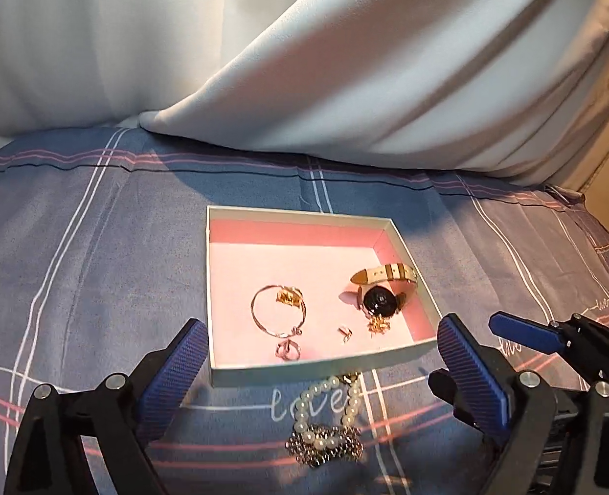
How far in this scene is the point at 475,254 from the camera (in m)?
0.385

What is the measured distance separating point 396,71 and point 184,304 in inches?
11.68

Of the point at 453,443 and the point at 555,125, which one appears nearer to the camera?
the point at 453,443

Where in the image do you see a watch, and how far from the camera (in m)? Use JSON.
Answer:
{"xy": [381, 299], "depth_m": 0.296}

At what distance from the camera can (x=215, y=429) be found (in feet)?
0.594

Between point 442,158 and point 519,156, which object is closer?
point 442,158

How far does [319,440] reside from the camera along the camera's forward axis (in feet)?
0.631

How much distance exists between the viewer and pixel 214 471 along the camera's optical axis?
158mm

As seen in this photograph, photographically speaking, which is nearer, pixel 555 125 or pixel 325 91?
pixel 325 91

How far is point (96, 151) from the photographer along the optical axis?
34.4 cm

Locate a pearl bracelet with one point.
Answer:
(327, 419)

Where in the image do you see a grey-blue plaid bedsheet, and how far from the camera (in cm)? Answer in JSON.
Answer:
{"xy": [79, 258], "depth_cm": 24.3}

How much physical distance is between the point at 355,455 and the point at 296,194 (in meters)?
0.302

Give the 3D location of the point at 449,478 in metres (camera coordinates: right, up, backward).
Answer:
(0.119, -0.201, -0.177)

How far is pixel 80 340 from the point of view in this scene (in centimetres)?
19.2

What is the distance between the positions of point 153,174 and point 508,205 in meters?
0.643

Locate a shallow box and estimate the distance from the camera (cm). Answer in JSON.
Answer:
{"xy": [319, 369], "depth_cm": 20.8}

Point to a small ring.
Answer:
(288, 349)

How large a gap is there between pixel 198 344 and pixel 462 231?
1.383 ft

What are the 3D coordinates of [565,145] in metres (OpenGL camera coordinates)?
(0.651, 0.250, -0.506)

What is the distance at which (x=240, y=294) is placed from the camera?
0.270 meters

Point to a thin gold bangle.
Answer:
[277,312]

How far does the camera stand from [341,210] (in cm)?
38.7
